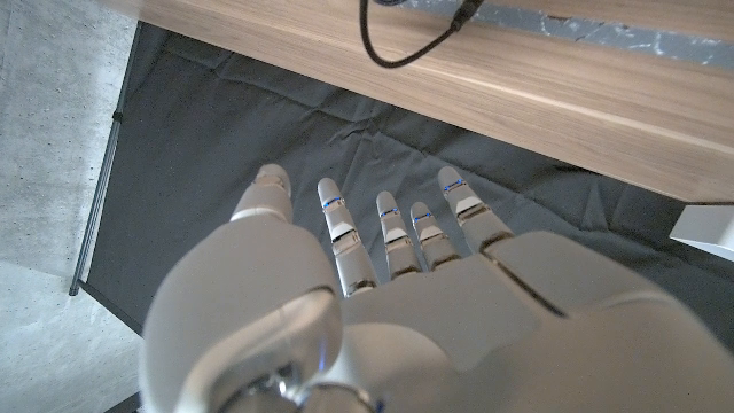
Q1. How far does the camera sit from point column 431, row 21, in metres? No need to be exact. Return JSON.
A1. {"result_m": 0.19}

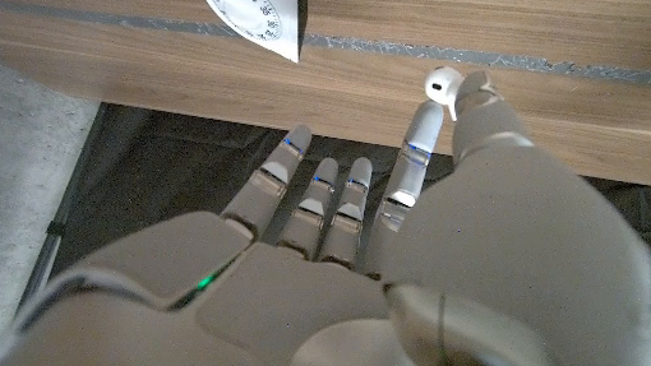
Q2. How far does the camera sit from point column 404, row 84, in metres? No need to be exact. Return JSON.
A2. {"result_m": 0.36}

